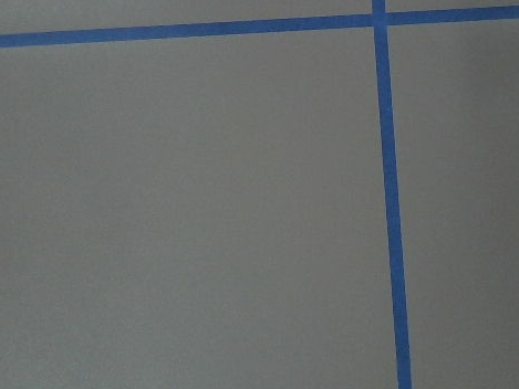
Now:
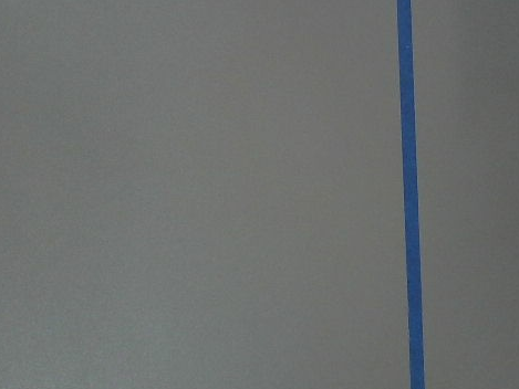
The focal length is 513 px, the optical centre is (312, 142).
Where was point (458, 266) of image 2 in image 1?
[445, 320]
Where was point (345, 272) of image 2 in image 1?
[336, 329]
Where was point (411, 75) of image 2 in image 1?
[392, 136]
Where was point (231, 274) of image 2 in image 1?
[225, 334]
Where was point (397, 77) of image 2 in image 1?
[379, 139]
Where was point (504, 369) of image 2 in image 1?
out of view
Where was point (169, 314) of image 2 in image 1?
[166, 375]
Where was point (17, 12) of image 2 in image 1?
[17, 88]
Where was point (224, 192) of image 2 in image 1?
[216, 254]
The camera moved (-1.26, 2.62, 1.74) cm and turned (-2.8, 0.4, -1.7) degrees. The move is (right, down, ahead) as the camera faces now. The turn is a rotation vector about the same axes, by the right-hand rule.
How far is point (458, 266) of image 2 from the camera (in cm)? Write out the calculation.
Same point in image 1: (445, 320)
Lens distortion: small
With the camera's turn undone = (445, 320) rotated by (2.8, -0.4, 1.7) degrees = (434, 296)
Parallax in y = 296 - 266 = 30 px
Pixels from centre = 296 - 142 = 154 px
Depth = (focal length * move down - pixels from centre * move ahead) / parallax = (513 * 2.62 - 154 * 1.74) / 30 = (1344.06 - 267.96) / 30 = 1076.1 / 30 = 35.9 cm
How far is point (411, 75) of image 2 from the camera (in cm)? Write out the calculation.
Same point in image 1: (392, 136)
Lens distortion: small
With the camera's turn undone = (392, 136) rotated by (2.8, -0.4, 1.7) degrees = (389, 113)
Parallax in y = 113 - 75 = 38 px
Pixels from centre = 113 - 142 = -29 px
Depth = (focal length * move down - pixels from centre * move ahead) / parallax = (513 * 2.62 - (-29) * 1.74) / 38 = (1344.06 - (-50.46)) / 38 = 1394.52 / 38 = 36.7 cm
